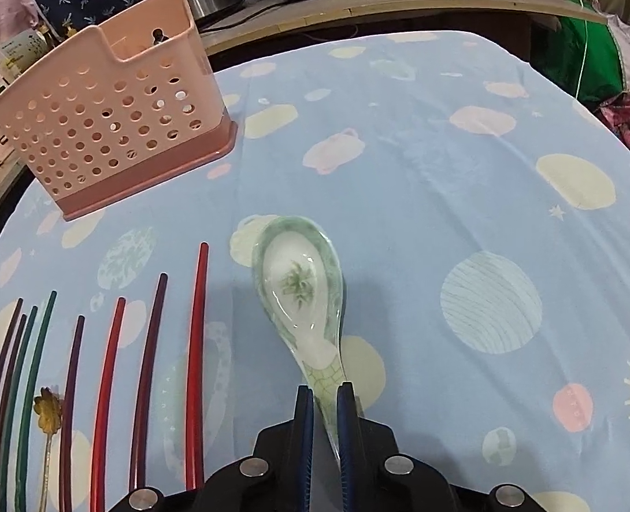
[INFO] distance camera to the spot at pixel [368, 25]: 21.1 inches
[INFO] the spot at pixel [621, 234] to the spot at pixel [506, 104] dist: 5.6 inches
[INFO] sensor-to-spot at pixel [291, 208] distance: 7.9 inches
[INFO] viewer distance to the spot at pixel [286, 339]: 5.8 inches
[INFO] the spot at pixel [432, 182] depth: 7.5 inches
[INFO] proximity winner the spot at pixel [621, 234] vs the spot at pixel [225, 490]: The spot at pixel [225, 490]
